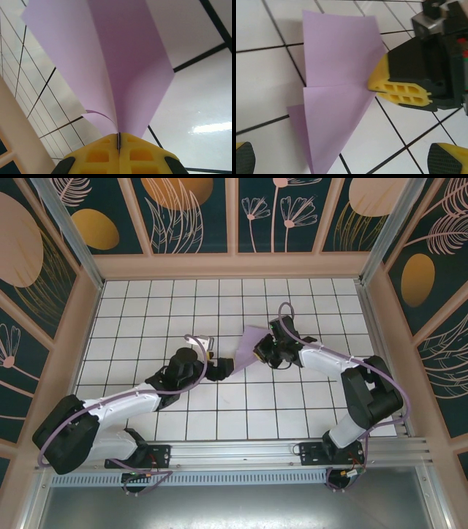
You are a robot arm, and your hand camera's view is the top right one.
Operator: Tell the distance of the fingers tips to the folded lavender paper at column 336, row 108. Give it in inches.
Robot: 5.2 inches
